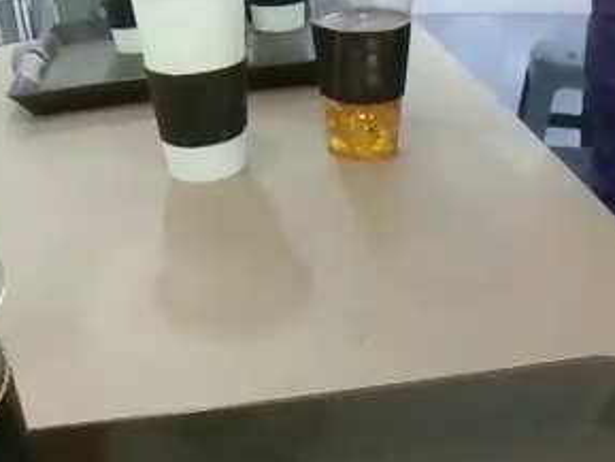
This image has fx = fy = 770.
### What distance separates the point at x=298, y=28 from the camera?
about 93.2 centimetres

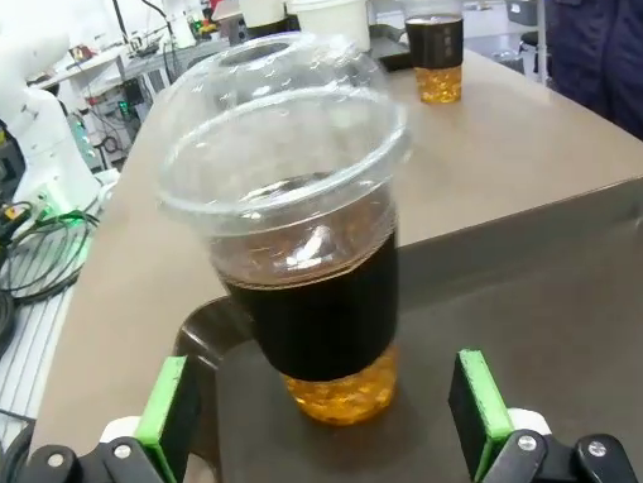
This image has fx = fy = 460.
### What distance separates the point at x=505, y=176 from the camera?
about 39.2 centimetres

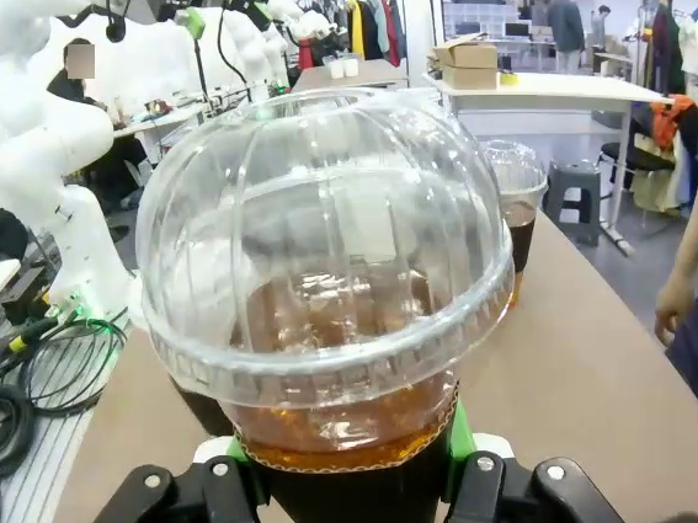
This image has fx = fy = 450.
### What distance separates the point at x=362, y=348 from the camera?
about 7.3 centimetres

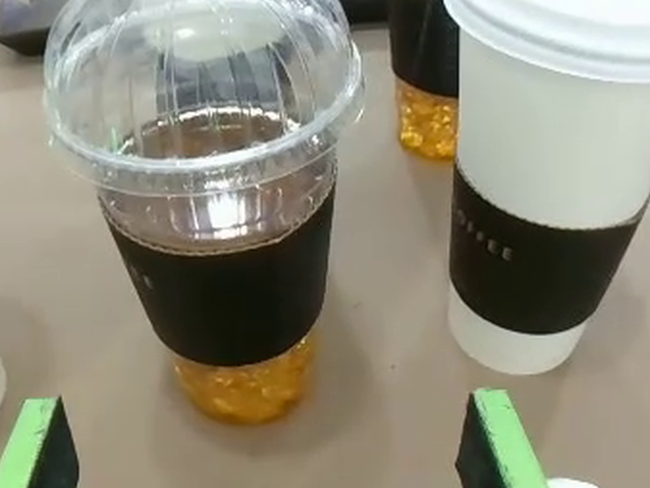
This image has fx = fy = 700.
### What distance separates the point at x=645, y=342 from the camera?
about 29.9 centimetres

